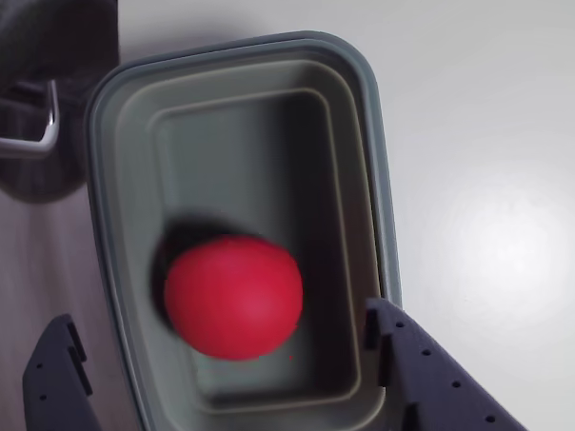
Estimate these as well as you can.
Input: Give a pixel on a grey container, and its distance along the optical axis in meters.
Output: (234, 124), 0.256 m
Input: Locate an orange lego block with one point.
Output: This image doesn't seem to have an orange lego block in it.
